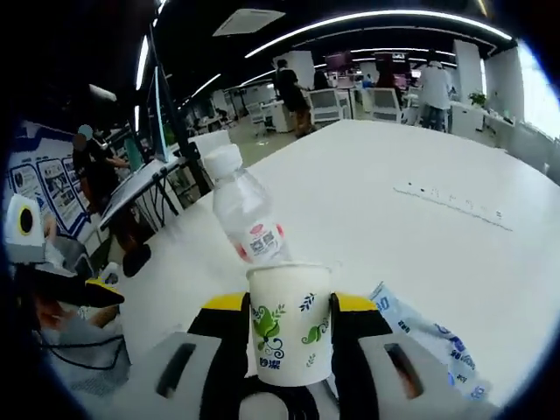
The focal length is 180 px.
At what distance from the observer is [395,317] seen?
0.475 feet

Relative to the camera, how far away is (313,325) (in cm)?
9.6

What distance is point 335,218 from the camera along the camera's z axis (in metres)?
0.306

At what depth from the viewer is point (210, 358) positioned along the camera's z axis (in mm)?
44

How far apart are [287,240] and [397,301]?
0.188 m

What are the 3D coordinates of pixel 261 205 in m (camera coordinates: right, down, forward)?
(-0.025, -0.007, 0.165)

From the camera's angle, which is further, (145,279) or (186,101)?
(186,101)

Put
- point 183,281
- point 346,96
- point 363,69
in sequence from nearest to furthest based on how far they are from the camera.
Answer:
1. point 183,281
2. point 346,96
3. point 363,69

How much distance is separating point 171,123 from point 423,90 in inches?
103.23

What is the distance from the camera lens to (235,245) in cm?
17.3

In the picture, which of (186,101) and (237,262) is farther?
(186,101)

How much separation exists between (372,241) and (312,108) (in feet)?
8.987

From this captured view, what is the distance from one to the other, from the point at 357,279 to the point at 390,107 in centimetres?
249.2

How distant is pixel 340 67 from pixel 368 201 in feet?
11.194

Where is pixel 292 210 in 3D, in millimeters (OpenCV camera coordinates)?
(8, -5, 351)

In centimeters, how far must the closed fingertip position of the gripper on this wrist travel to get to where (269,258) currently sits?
6.7

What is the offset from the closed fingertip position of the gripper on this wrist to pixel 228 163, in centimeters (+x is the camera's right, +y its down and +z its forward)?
(-6.0, -9.6, 1.3)

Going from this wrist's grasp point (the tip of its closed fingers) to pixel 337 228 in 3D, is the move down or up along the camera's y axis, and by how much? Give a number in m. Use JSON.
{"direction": "up", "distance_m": 0.030}

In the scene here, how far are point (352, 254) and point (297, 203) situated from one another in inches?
6.44

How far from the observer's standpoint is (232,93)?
4.339 meters

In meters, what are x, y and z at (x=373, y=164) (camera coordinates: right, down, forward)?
(0.217, -0.126, 0.427)

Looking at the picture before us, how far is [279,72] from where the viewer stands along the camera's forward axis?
8.514 feet

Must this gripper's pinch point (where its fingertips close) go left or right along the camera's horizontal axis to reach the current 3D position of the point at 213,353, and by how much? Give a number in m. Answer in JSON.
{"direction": "left", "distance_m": 0.038}

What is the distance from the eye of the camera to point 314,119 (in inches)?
100.69

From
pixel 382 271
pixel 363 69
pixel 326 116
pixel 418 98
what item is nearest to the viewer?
pixel 382 271

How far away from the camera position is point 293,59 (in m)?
3.893
